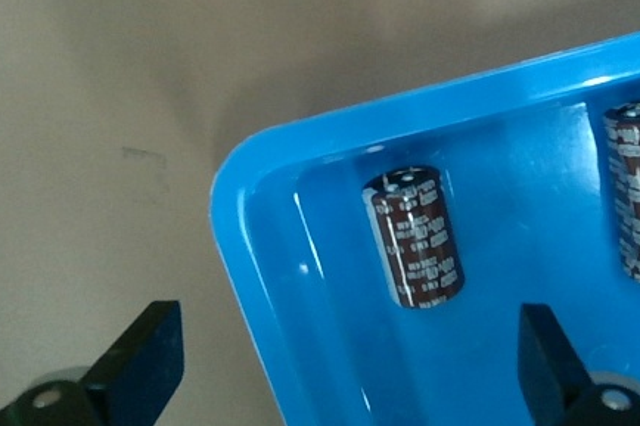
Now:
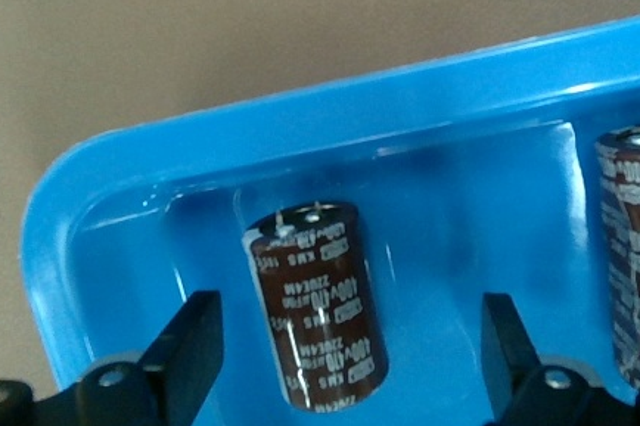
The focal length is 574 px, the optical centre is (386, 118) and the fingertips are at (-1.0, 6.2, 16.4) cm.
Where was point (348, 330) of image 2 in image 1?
[440, 251]
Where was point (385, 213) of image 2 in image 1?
[456, 171]
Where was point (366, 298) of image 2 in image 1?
[450, 229]
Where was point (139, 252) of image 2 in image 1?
[283, 208]
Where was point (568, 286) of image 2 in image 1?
[587, 215]
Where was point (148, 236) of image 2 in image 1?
[287, 196]
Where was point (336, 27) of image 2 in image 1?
[414, 44]
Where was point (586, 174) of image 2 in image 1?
[597, 137]
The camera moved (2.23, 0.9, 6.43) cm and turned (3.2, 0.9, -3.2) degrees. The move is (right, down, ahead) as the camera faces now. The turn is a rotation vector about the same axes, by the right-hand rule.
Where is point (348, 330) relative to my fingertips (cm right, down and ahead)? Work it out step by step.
Same point in image 1: (440, 251)
Lens distortion: small
With the camera's turn undone = (440, 251) rotated by (-3.2, -0.9, 3.2) degrees = (423, 288)
Shift in x = 423 - 348 = 75 px
Pixels from centre = 423 - 386 = 37 px
Depth = (focal length * move right - pixels from centre * move ahead) / shift = (574 * 2.23 - 37 * 6.43) / 75 = (1280.02 - 237.91) / 75 = 1042.11 / 75 = 13.9 cm
Right of the camera = (x - centre x) * depth / focal length = (348 - 386) * 13.9 / 574 = -0.9 cm
Down from the camera = (y - centre y) * depth / focal length = (330 - 118) * 13.9 / 574 = 5.1 cm
From the fingertips = (right, down, depth) - fingertips = (-0.9, 5.1, 13.9) - (-1.0, 6.2, 16.4) = (0.1, -1.1, -2.5) cm
Between the fingers? maybe
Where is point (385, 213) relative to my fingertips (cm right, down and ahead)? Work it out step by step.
Same point in image 1: (456, 171)
Lens distortion: small
With the camera's turn undone = (456, 171) rotated by (-3.2, -0.9, 3.2) degrees = (443, 207)
Shift in x = 443 - 385 = 58 px
Pixels from centre = 443 - 386 = 57 px
Depth = (focal length * move right - pixels from centre * move ahead) / shift = (574 * 2.23 - 57 * 6.43) / 58 = (1280.02 - 366.51) / 58 = 913.51 / 58 = 15.8 cm
Right of the camera = (x - centre x) * depth / focal length = (385 - 386) * 15.8 / 574 = 0.0 cm
Down from the camera = (y - centre y) * depth / focal length = (213 - 118) * 15.8 / 574 = 2.6 cm
From the fingertips = (right, down, depth) - fingertips = (0.0, 2.6, 15.8) - (-1.0, 6.2, 16.4) = (1.0, -3.6, -0.6) cm
Between the fingers? no
